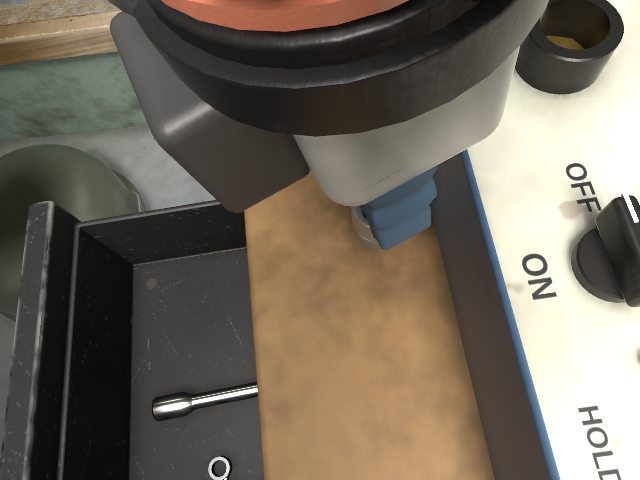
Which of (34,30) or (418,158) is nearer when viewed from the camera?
(418,158)

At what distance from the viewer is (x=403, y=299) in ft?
0.778

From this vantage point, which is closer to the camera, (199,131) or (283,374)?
(199,131)

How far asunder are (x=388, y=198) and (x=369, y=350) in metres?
0.108

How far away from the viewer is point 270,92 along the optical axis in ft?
0.212

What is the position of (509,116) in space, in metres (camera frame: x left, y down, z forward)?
(-0.068, -0.045, 0.176)

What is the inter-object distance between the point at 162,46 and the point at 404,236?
13.1 centimetres

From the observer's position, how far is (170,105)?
0.080 m

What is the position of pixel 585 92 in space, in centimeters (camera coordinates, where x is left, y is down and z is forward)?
(-9.6, -5.3, 17.7)

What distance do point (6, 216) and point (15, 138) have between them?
44.3 cm

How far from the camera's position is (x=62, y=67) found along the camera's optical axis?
3.881 ft

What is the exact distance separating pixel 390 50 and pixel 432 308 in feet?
0.615

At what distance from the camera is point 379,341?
0.757 feet

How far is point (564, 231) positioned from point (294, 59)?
5.07 inches

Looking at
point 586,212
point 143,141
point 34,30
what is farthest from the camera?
point 143,141

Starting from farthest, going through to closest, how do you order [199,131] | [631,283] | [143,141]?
[143,141] → [631,283] → [199,131]

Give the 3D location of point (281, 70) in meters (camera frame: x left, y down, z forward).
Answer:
(0.005, -0.022, 0.064)

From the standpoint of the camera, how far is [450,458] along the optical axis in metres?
0.210

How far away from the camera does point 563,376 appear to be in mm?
142

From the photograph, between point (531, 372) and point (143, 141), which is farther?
point (143, 141)

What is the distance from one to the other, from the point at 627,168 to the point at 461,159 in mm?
54

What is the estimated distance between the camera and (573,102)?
0.576ft

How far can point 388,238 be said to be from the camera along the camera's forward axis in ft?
0.595
